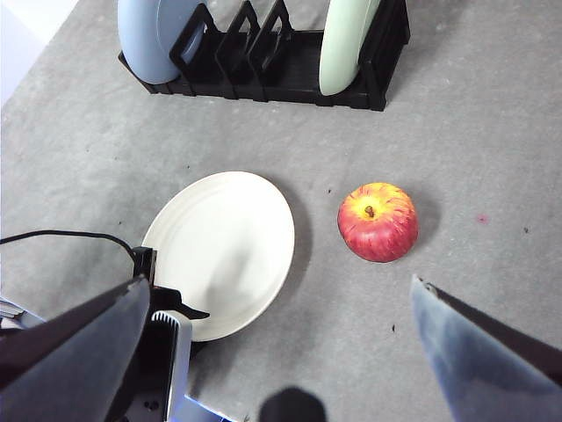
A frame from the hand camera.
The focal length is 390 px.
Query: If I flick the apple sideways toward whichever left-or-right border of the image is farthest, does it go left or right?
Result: left
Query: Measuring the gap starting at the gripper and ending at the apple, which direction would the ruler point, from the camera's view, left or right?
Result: right
